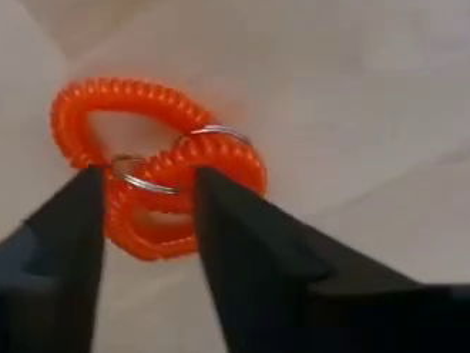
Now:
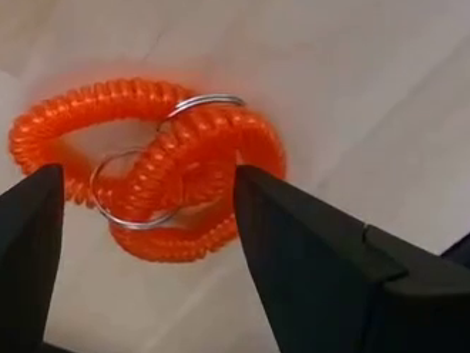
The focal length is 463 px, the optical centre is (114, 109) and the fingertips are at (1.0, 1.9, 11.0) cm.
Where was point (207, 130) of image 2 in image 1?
[211, 153]
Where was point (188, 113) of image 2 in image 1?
[203, 135]
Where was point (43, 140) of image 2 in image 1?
[76, 111]
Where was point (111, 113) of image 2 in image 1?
[143, 108]
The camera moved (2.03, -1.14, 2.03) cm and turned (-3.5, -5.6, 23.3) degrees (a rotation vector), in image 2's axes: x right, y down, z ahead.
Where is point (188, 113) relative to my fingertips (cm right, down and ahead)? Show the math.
Match in image 1: (203, 135)
Lens distortion: small
Without the rotation = (203, 135) rotated by (3.5, 5.6, -23.3) degrees = (247, 60)
Disparity in x = 247 - 188 = 59 px
Pixels from centre = 247 - 114 = 133 px
Depth = (focal length · move right - pixels from centre · move ahead) / disparity = (463 · 2.03 - 133 · 2.03) / 59 = (939.89 - 269.99) / 59 = 669.9 / 59 = 11.4 cm
Right of the camera = (x - centre x) · depth / focal length = (188 - 114) · 11.4 / 463 = 1.8 cm
Down from the camera = (y - centre y) · depth / focal length = (113 - 109) · 11.4 / 463 = 0.1 cm
From the fingertips = (right, down, depth) - fingertips = (1.8, 0.1, 11.4) - (1.0, 1.9, 11.0) = (0.8, -1.8, 0.4) cm
Between the fingers? maybe
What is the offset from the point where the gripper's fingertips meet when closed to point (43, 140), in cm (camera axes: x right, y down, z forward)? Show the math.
Match in image 1: (76, 111)
Lens distortion: small
Without the rotation = (76, 111) rotated by (3.5, 5.6, -23.3) degrees = (118, 89)
Disparity in x = 118 - 43 = 75 px
Pixels from centre = 118 - 114 = 4 px
Depth = (focal length · move right - pixels from centre · move ahead) / disparity = (463 · 2.03 - 4 · 2.03) / 75 = (939.89 - 8.12) / 75 = 931.77 / 75 = 12.4 cm
Right of the camera = (x - centre x) · depth / focal length = (43 - 114) · 12.4 / 463 = -1.9 cm
Down from the camera = (y - centre y) · depth / focal length = (140 - 109) · 12.4 / 463 = 0.8 cm
From the fingertips = (right, down, depth) - fingertips = (-1.9, 0.8, 12.4) - (1.0, 1.9, 11.0) = (-2.9, -1.1, 1.4) cm
Between the fingers? no
